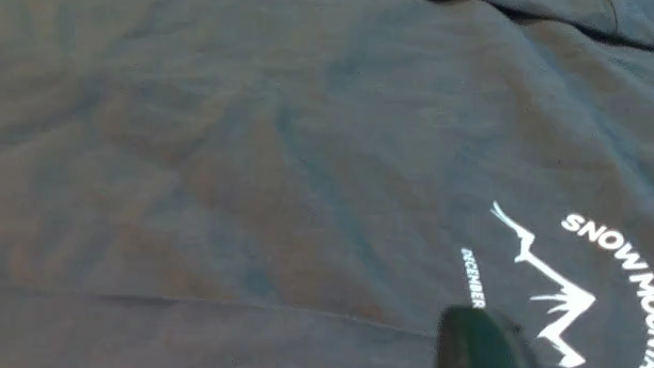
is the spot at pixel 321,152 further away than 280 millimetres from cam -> yes
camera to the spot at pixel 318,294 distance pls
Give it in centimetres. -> about 32.5 centimetres
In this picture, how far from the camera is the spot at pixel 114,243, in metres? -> about 0.322 metres
